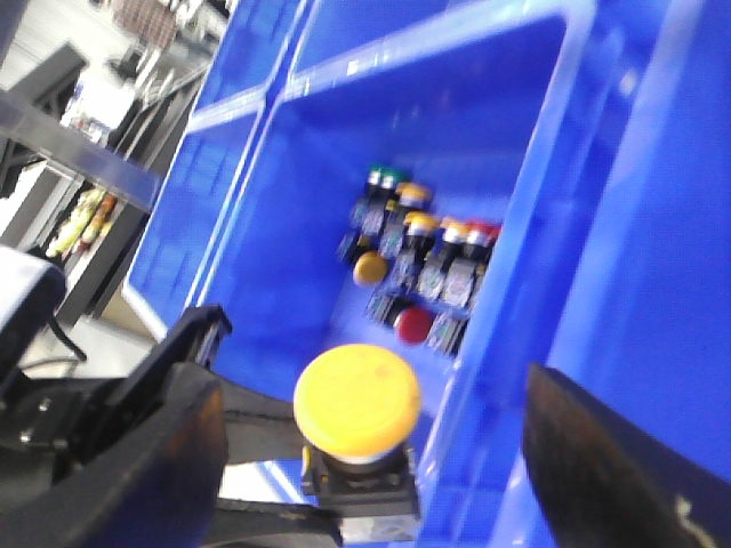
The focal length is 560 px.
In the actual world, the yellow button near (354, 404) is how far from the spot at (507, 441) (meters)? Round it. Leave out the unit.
0.14
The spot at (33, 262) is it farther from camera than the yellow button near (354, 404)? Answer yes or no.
Yes
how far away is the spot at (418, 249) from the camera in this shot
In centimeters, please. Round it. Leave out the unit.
53
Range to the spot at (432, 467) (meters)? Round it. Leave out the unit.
0.26
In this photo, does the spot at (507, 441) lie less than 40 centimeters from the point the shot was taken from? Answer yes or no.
Yes
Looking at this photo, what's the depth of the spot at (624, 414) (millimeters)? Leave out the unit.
218
